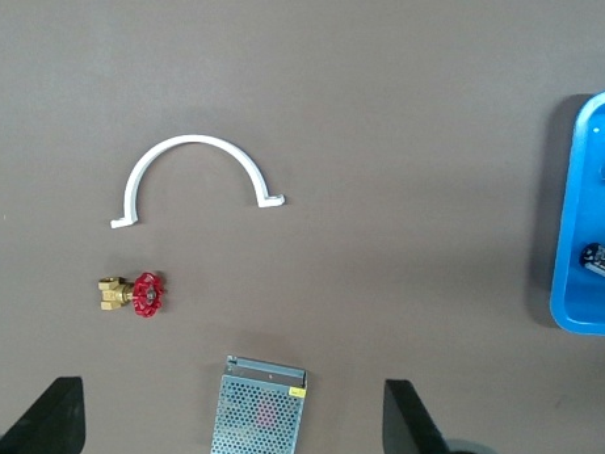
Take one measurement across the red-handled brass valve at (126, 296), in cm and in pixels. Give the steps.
Real span ≈ 7.2 cm
Edge pixels: (103, 300), (163, 292)
Span in the image = √((163 − 103)² + (300 − 292)²) = 61 px
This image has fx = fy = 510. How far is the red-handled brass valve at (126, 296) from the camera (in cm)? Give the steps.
Distance = focal length × real span / span in the image = 510 × 7.2 / 61 = 60.2 cm
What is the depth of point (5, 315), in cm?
63.8
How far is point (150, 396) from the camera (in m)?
0.64
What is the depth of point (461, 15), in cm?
54.0
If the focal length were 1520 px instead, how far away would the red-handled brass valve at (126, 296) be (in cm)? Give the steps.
Distance = focal length × real span / span in the image = 1520 × 7.2 / 61 = 179.4 cm
